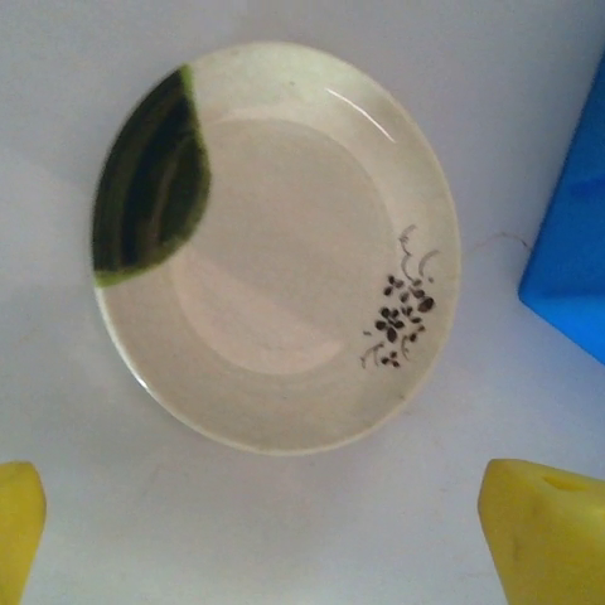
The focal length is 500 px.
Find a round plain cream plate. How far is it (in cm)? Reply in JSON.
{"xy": [275, 236], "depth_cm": 19.4}
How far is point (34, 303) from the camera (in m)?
0.16
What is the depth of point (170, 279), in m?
0.17
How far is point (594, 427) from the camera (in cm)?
26.9
